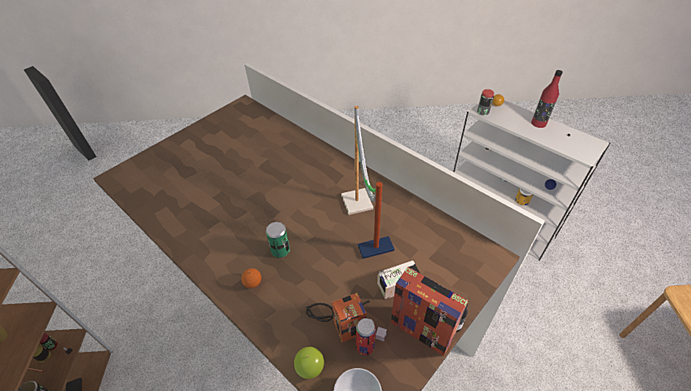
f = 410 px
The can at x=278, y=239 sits 1349 mm from the camera.
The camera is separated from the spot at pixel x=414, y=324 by 1172 mm.
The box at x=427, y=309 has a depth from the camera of 1076 mm.
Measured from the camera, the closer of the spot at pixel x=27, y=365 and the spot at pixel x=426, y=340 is the spot at pixel x=426, y=340.
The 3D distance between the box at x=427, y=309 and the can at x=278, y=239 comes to 533 mm.
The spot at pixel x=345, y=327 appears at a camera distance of 1153 mm.
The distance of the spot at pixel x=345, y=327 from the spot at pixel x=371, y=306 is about 163 mm.
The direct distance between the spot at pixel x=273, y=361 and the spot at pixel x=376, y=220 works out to 516 mm.
